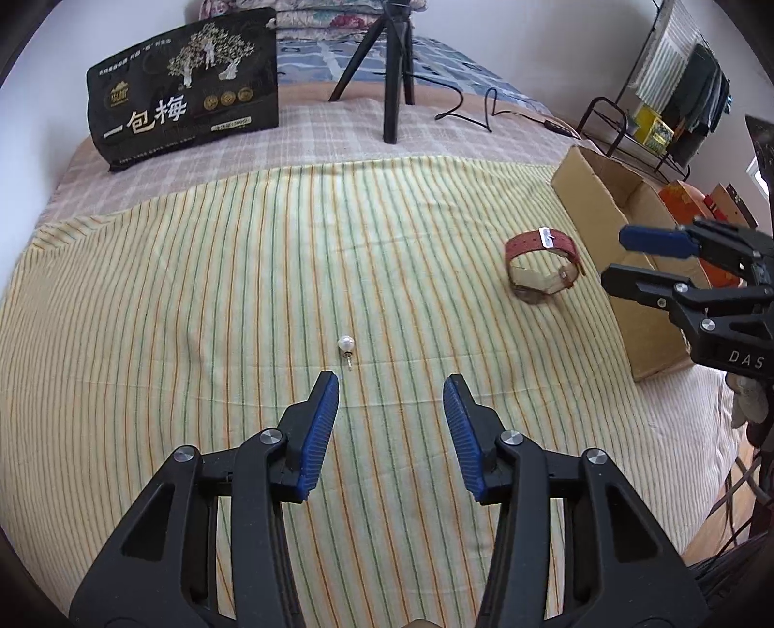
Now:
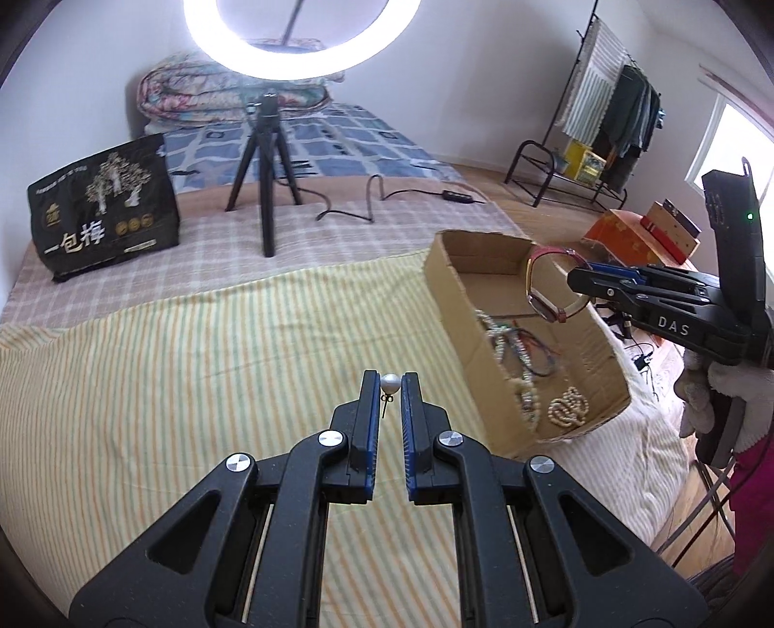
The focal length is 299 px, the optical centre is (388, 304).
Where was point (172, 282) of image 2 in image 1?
[277, 156]
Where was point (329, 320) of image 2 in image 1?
[477, 207]
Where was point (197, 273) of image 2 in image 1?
[309, 149]
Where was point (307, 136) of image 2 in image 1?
hidden
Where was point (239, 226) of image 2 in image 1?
[349, 114]
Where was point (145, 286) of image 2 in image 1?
[240, 160]
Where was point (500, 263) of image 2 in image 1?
[614, 192]
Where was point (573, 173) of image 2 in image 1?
[643, 138]
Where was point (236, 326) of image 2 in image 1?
[372, 199]
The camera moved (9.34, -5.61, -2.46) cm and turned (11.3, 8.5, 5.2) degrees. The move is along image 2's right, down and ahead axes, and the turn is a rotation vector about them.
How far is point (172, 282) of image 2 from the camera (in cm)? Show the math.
In image 1: (277, 156)
Lens distortion: too large to triangulate
Depth ≈ 27.5 cm
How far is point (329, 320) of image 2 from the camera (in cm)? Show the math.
In image 1: (477, 207)
Lens distortion: too large to triangulate
Depth ≈ 29.2 cm
